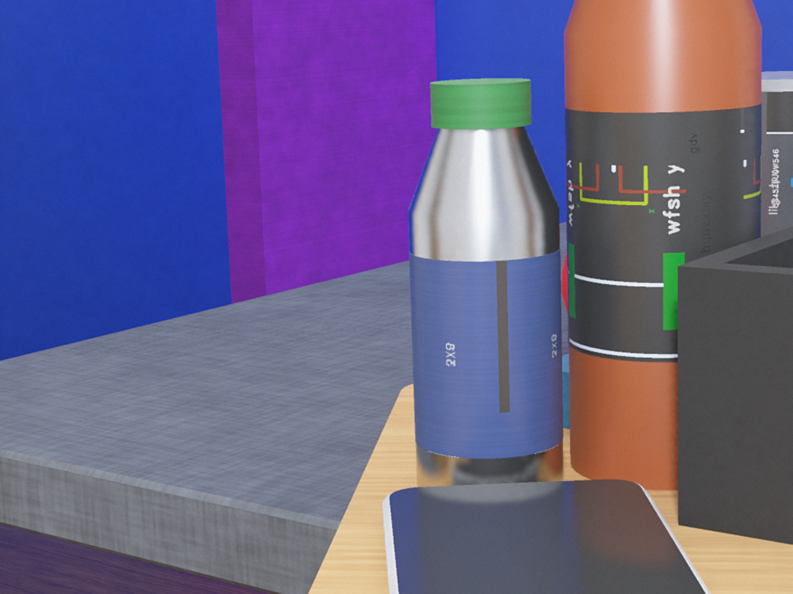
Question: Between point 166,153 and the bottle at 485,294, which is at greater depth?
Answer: point 166,153

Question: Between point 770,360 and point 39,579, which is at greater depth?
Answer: point 39,579

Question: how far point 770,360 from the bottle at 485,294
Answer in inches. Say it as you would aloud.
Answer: three inches

